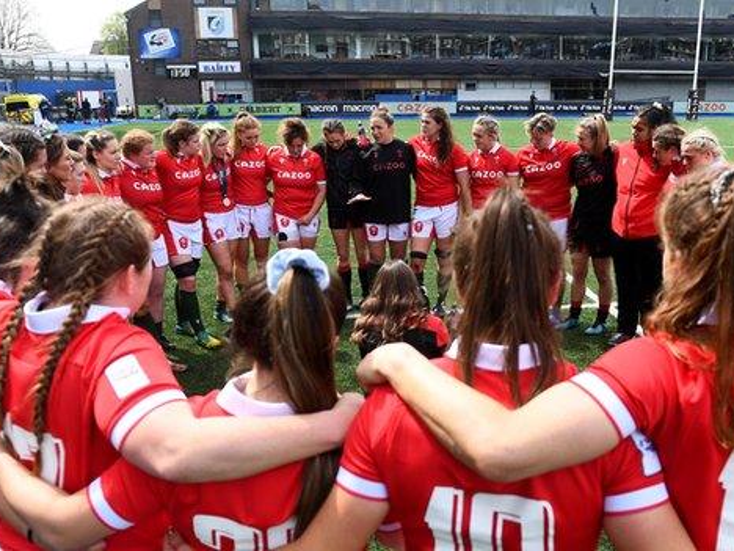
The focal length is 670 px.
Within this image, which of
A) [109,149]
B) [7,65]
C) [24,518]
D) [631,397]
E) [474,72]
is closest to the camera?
[631,397]

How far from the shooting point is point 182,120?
644 cm

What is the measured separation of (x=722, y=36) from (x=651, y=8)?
6067 mm

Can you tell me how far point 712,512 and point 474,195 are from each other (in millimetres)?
5831

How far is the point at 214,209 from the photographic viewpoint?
6698 mm

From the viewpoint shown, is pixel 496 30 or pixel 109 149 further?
pixel 496 30

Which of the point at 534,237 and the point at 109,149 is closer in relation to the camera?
the point at 534,237

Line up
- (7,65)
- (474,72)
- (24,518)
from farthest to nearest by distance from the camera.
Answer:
(7,65) > (474,72) > (24,518)

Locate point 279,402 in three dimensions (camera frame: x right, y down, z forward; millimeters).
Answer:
(-204, 301, 1601)

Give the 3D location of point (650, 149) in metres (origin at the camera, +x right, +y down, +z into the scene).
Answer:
(2.31, -1.02, 5.29)

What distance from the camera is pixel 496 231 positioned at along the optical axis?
1.48m

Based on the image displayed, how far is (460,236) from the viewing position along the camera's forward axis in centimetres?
159

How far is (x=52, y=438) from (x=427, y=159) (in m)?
5.71

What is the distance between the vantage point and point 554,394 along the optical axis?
51.0 inches

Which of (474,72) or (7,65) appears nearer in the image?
(474,72)

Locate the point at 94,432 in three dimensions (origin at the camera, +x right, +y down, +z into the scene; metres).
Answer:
(-0.66, 0.38, 1.68)

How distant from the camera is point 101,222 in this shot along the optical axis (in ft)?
5.80

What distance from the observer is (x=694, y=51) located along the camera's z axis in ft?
171

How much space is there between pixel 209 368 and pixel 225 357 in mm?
268

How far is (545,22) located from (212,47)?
25998 millimetres

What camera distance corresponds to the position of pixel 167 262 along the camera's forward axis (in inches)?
240

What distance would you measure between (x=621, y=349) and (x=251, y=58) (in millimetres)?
53801

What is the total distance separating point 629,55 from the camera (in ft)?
171
